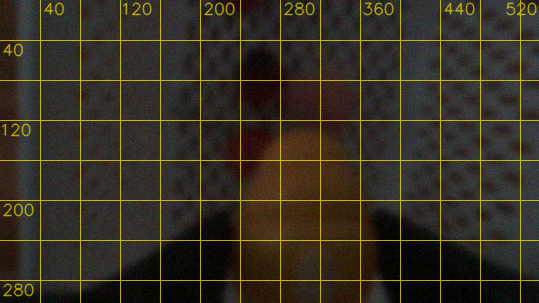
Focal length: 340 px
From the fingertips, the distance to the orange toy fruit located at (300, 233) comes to 25 mm.
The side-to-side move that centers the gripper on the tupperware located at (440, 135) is 65 mm to the right.
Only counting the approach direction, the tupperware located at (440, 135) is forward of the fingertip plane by 54 mm.
